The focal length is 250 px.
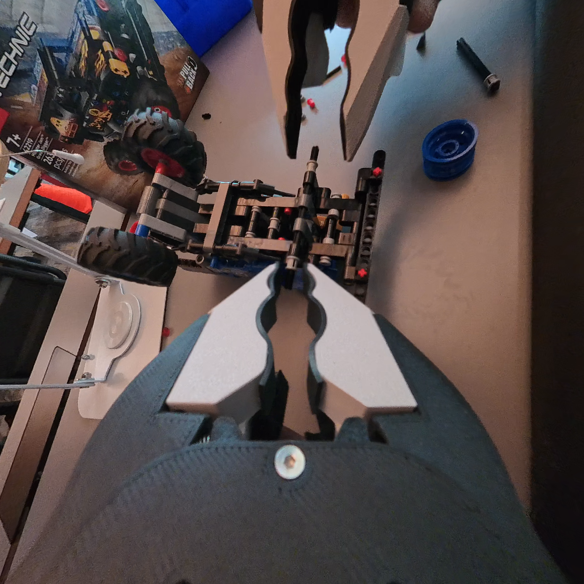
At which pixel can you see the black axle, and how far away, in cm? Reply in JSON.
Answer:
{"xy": [301, 218], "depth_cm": 14.4}

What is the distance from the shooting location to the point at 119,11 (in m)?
0.30

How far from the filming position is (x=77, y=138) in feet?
1.02

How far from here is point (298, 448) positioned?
0.05 meters

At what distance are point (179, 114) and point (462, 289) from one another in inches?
18.14

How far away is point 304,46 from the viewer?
0.472ft

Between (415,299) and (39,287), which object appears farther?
(39,287)

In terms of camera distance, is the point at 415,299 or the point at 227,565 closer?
the point at 227,565

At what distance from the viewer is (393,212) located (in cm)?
18.5

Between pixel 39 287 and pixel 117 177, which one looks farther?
pixel 39 287

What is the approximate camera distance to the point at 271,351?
0.08 meters

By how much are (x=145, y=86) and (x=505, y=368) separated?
505 millimetres

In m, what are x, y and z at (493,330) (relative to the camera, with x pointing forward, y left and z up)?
(0.138, -0.113, -0.021)

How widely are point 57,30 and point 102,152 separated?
0.12 metres

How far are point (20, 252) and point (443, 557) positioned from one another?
4372mm

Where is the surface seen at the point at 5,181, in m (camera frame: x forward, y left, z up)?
(1.502, 1.760, 0.676)

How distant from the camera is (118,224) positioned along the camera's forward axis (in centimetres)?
42.9

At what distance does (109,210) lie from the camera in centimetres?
46.4
